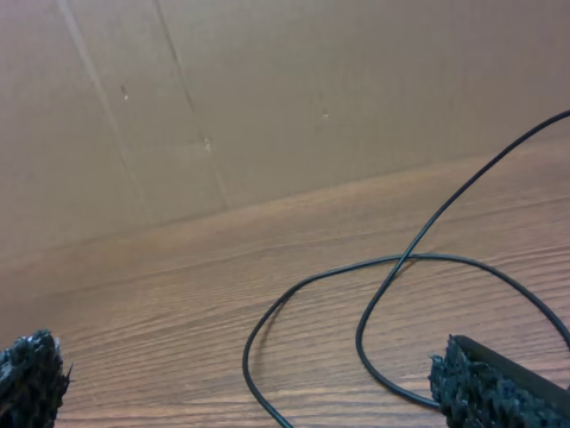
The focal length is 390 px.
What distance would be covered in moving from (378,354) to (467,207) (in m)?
0.242

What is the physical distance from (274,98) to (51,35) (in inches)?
13.68

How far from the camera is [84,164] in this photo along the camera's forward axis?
0.631 metres

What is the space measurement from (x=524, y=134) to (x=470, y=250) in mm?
271

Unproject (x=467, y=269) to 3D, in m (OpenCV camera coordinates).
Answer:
(0.171, 0.052, 0.376)

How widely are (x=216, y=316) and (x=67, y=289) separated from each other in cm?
28.9

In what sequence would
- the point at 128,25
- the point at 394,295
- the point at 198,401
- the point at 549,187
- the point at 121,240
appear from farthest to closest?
the point at 121,240 → the point at 128,25 → the point at 549,187 → the point at 394,295 → the point at 198,401

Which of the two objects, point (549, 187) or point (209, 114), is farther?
point (209, 114)

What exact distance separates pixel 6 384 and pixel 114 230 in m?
0.662

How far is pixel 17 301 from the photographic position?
558mm

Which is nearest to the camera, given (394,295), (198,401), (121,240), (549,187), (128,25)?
(198,401)

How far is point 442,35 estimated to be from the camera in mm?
525

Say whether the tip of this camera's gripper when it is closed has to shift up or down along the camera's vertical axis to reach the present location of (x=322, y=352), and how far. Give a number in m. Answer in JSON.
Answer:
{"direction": "down", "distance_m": 0.083}

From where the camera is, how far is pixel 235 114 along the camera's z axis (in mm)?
584

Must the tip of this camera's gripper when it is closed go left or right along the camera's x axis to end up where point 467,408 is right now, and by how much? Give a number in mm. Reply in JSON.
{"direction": "right", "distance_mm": 48}

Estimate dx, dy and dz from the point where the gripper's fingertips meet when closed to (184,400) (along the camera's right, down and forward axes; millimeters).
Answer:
(-78, 123, 226)

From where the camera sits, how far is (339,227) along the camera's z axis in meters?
0.504

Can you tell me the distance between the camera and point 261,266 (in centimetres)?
47.1

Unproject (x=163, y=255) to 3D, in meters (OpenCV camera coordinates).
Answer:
(-0.184, 0.062, 0.571)

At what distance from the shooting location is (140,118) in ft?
1.947

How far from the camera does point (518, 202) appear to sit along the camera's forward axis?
44.9 cm

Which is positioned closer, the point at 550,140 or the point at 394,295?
the point at 394,295

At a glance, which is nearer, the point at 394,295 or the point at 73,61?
the point at 394,295

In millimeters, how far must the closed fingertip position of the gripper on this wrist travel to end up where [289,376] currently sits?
242

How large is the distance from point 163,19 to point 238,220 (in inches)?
12.28

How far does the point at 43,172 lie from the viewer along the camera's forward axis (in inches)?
25.24

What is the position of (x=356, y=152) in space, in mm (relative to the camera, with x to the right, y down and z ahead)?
(108, -93, 598)
